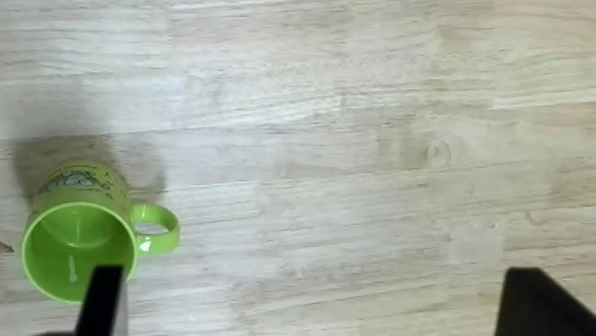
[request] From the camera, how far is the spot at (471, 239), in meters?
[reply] About 0.69 m.
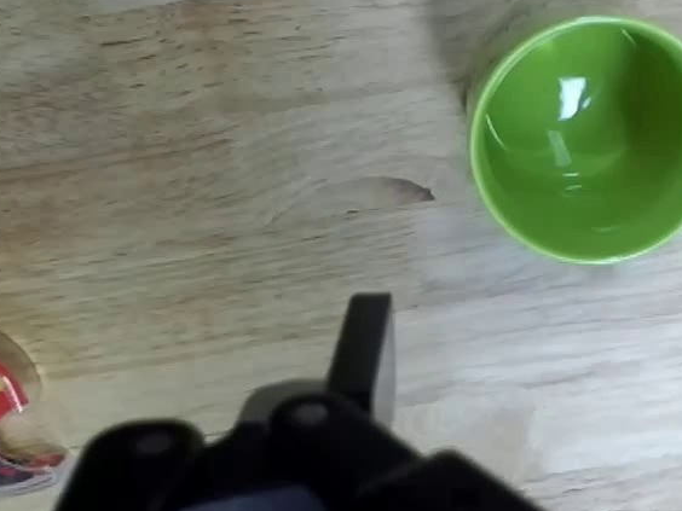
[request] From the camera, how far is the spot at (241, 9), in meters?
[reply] About 0.37 m.
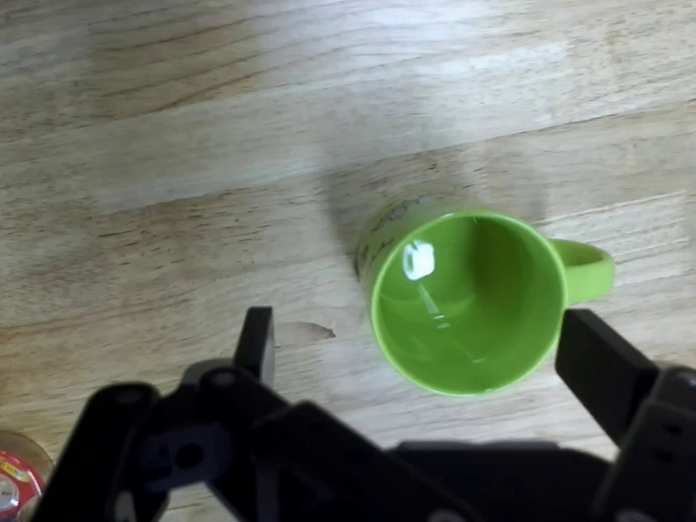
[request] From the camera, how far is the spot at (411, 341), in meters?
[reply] About 0.28 m.
